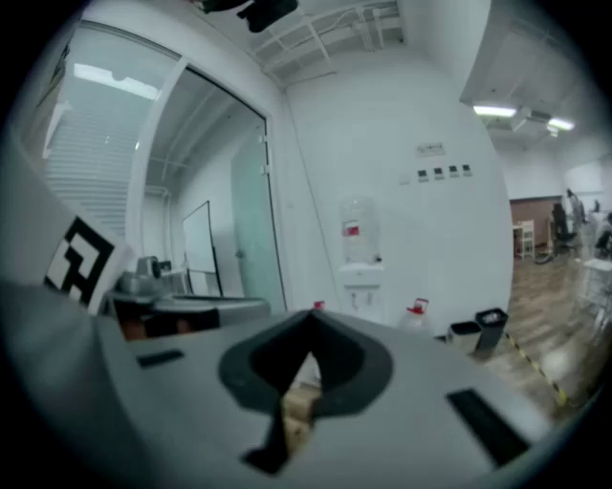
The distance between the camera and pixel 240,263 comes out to 1702 mm.
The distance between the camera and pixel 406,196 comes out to 936 mm.
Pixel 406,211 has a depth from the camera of 945 mm.
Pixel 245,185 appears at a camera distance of 1521 mm.
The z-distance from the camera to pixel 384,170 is 990 mm.
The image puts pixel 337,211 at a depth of 1184 mm.
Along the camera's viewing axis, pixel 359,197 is 892 mm out.
